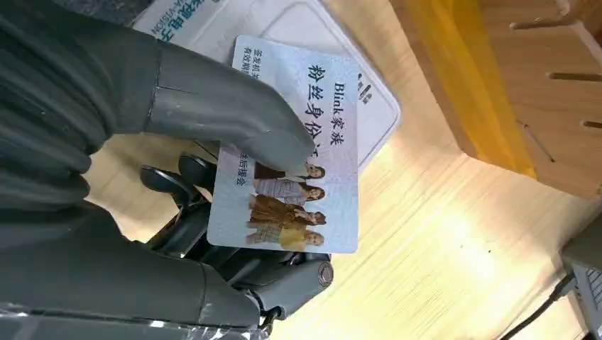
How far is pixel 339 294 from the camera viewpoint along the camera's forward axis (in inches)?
10.76

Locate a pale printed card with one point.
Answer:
[332,170]

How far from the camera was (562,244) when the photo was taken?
0.369m

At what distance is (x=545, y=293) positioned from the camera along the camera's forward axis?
0.388m

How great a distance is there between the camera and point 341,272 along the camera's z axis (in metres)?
0.268

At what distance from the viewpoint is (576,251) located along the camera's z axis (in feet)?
1.148

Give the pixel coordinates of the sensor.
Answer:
(312,36)

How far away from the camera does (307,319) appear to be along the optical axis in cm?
26.9

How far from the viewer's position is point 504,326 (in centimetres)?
37.7

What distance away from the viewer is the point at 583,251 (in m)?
0.346
